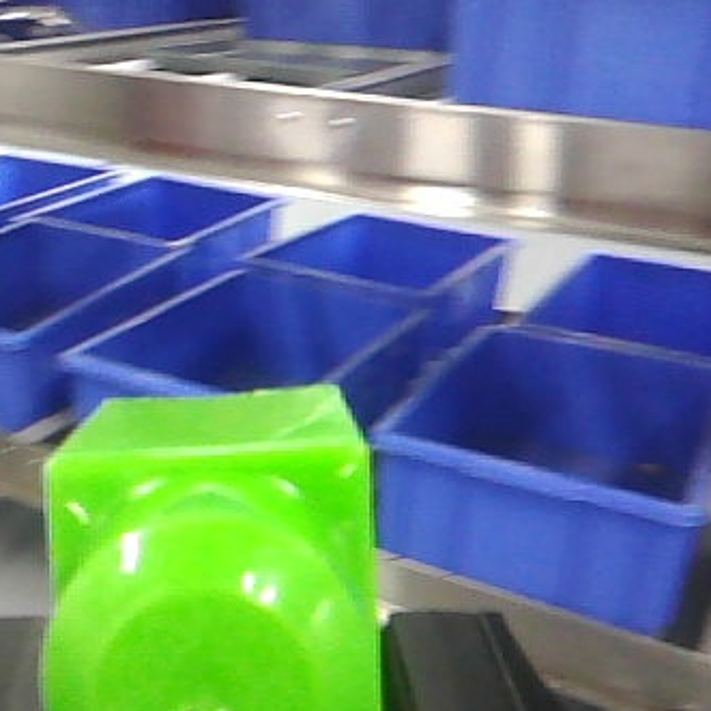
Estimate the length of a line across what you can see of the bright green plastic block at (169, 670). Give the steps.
Physical size ≈ 3.1 cm
Opposite edges: (45, 675), (378, 664)
Size in the image = √((378 − 45)² + (675 − 664)²) = 333 px
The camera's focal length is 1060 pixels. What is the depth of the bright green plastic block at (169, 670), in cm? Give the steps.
Distance = focal length × physical size / size in the image = 1060 × 3.1 / 333 = 9.9 cm
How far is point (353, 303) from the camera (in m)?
1.679
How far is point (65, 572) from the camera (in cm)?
10.5
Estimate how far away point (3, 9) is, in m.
1.709
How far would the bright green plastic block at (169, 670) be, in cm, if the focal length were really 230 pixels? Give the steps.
Distance = focal length × physical size / size in the image = 230 × 3.1 / 333 = 2.1 cm
